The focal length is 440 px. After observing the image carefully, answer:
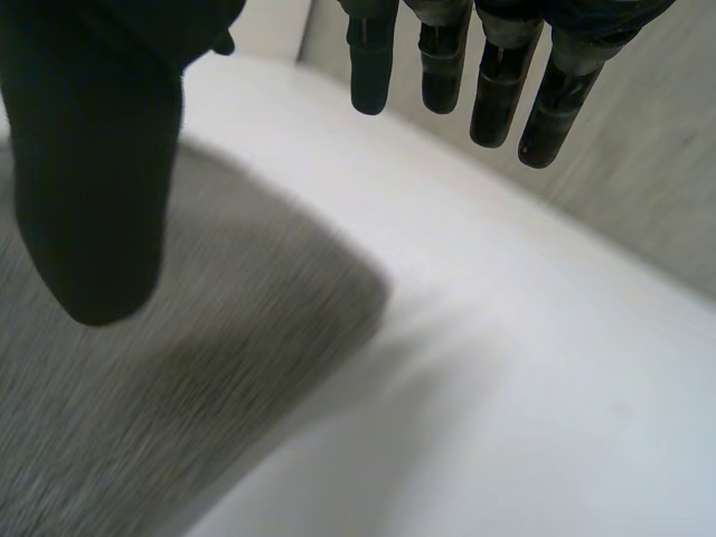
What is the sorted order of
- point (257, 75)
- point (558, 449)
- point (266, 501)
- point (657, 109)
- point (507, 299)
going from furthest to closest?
point (257, 75), point (657, 109), point (507, 299), point (558, 449), point (266, 501)

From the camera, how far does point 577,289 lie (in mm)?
423

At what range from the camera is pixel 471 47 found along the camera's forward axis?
656 mm

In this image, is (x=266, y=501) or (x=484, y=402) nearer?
(x=266, y=501)

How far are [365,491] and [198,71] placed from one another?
2.021 feet

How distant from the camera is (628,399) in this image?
0.297 meters

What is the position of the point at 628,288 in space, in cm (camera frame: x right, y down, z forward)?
(29.7, 2.5, 47.4)

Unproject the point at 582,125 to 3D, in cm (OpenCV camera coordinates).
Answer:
(30.1, -18.3, 57.6)

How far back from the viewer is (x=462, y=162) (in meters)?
0.672

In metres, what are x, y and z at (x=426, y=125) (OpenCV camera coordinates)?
(0.121, -0.231, 0.733)

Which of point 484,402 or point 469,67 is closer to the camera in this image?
point 484,402

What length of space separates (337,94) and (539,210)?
1.297 feet

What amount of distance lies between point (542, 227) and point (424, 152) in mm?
206

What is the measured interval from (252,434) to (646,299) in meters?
0.448

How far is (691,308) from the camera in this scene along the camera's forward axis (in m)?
0.490

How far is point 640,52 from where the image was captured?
51.9cm

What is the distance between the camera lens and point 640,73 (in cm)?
52.3

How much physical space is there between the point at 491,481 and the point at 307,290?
149 millimetres

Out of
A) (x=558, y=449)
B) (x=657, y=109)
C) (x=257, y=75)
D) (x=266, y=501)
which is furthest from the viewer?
(x=257, y=75)

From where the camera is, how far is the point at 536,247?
1.571 ft

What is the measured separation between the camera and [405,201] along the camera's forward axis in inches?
18.10

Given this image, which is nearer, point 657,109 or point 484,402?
point 484,402

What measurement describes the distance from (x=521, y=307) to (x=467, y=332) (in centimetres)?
8.0
